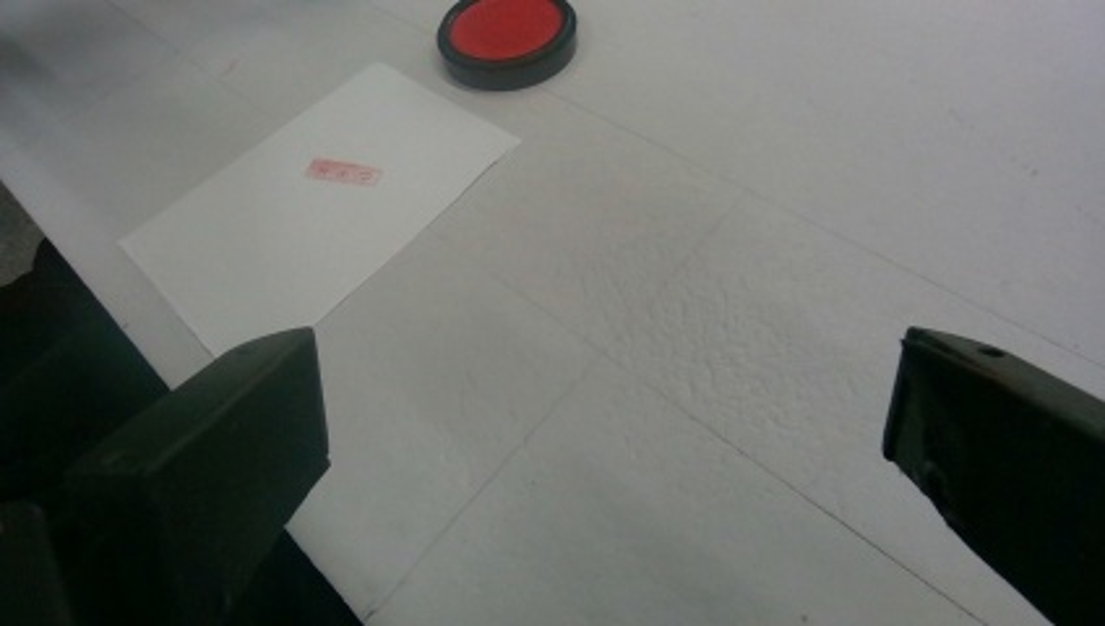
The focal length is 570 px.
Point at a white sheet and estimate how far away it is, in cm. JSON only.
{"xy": [314, 207], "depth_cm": 24.2}
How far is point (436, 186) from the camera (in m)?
0.241
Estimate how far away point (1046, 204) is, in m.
0.207
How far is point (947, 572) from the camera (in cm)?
15.1
